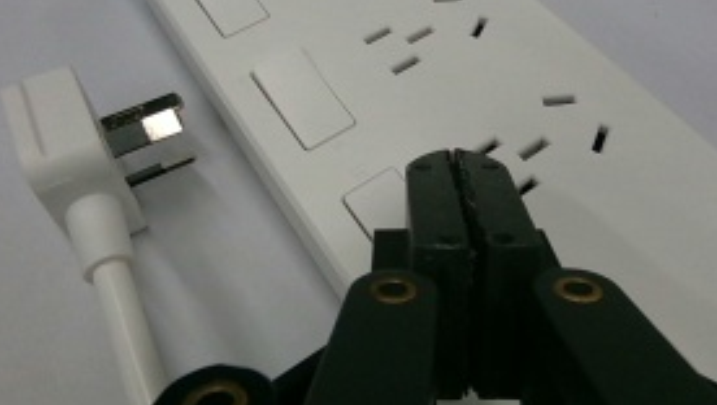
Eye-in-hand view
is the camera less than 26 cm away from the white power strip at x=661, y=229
Yes
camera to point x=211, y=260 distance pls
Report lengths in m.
Its depth is about 0.146 m.
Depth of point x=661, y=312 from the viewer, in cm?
Around 10.4 cm.
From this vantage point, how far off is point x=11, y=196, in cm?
16.2 cm or so.
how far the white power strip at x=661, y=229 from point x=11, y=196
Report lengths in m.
approx 0.164 m
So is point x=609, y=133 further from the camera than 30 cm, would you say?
No
